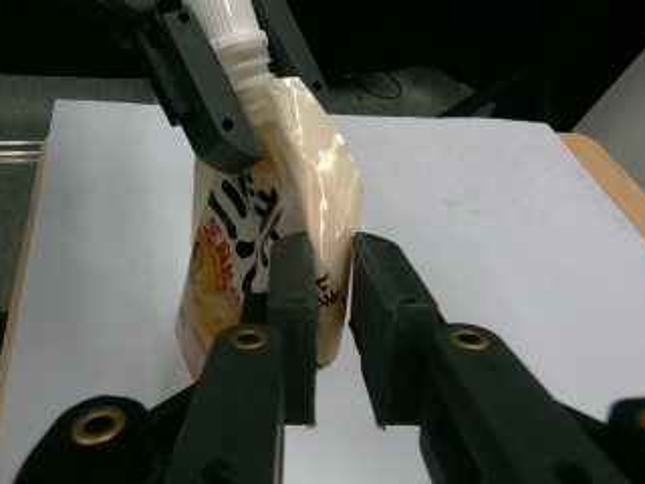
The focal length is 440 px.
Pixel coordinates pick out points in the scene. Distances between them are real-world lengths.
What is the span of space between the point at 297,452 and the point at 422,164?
277 mm

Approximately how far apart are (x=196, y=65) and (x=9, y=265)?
3.317 feet

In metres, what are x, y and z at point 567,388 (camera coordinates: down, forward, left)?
(0.095, 0.292, -0.158)

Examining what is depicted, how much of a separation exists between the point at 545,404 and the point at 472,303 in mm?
276

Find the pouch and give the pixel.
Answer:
(271, 251)

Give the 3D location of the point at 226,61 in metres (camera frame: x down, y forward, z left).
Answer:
(-0.042, 0.101, 0.022)

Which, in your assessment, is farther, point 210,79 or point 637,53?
point 637,53

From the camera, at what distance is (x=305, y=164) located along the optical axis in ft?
0.322

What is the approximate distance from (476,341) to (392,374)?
15mm

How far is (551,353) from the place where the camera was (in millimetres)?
307

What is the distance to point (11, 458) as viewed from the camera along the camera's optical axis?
19.4 cm

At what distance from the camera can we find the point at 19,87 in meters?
1.256

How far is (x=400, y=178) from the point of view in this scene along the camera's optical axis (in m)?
0.390

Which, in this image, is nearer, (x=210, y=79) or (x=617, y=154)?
(x=210, y=79)

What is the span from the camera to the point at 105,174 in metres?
0.316

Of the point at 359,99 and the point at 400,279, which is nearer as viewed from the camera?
the point at 400,279

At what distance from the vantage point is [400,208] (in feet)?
1.198

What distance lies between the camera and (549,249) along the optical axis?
1.232 feet
